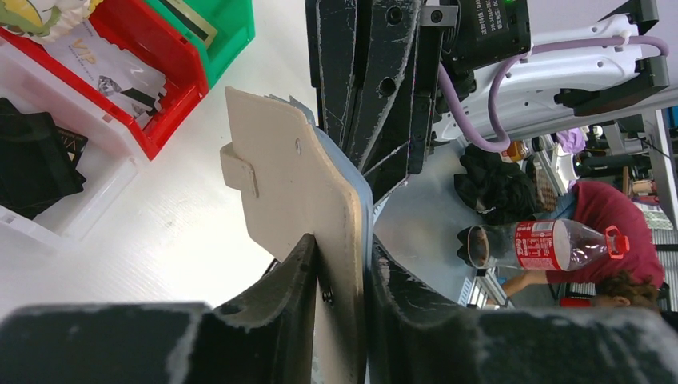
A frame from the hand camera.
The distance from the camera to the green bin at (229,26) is 48 cm.
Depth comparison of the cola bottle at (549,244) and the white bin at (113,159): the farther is the cola bottle.
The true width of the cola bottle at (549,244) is 10 cm.
